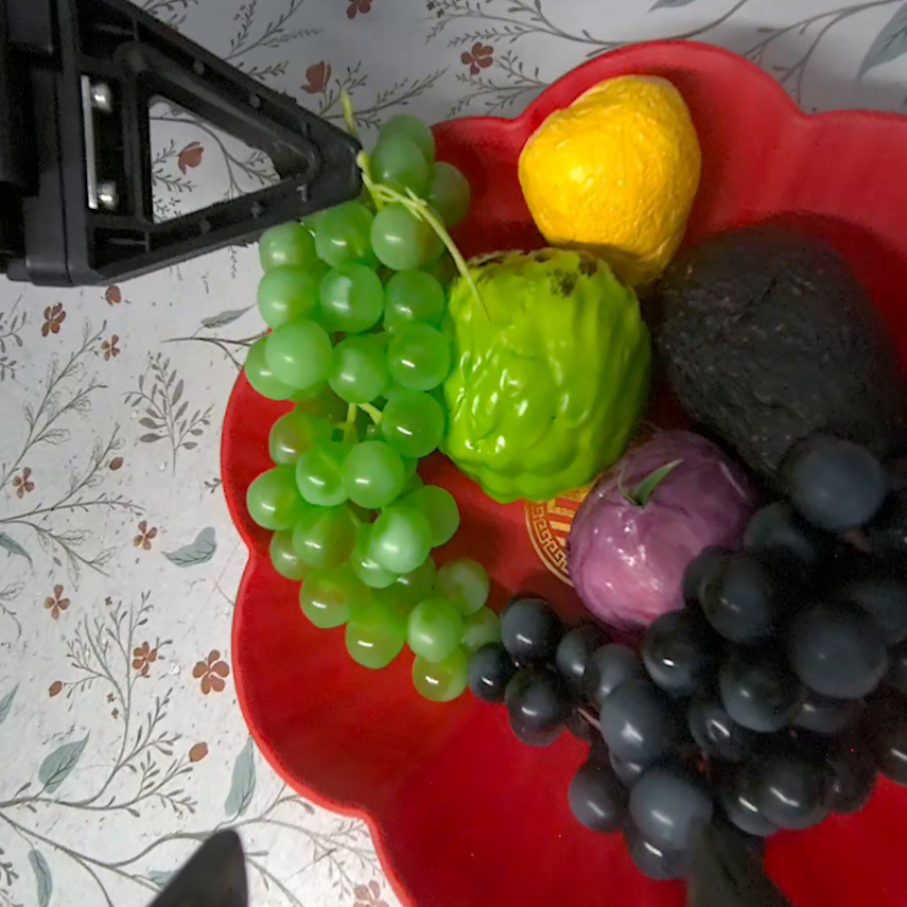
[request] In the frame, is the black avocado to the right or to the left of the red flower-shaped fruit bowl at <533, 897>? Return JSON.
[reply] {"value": "right"}
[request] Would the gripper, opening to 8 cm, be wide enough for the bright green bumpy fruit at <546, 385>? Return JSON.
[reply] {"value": true}
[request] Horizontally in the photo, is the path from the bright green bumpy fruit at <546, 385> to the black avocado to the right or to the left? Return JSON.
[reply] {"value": "right"}
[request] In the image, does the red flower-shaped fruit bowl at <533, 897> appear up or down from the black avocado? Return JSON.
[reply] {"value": "down"}
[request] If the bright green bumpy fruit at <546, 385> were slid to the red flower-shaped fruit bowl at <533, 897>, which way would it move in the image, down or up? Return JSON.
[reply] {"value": "down"}
